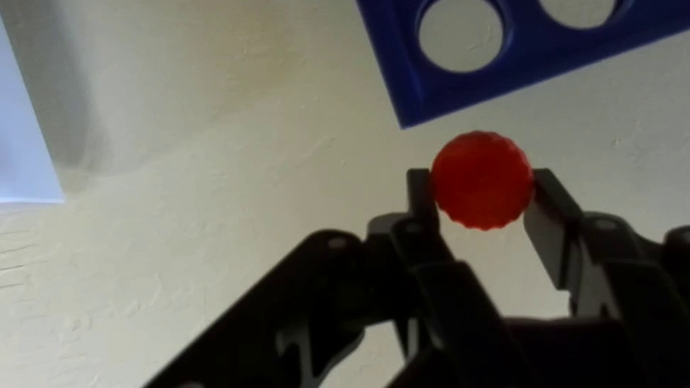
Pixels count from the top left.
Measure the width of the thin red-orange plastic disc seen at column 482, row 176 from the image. About 30 millimetres.
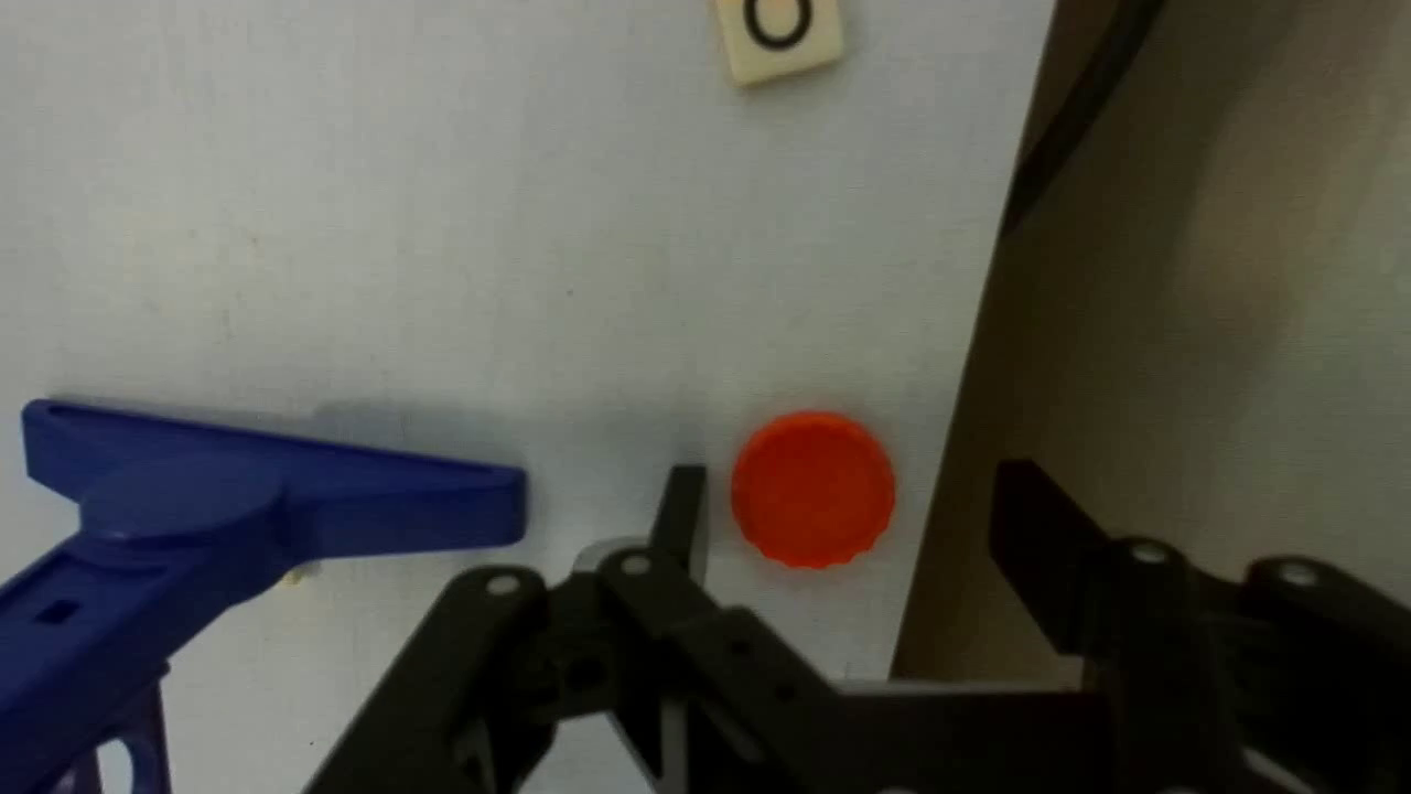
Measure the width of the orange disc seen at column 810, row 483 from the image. About 31 millimetres.
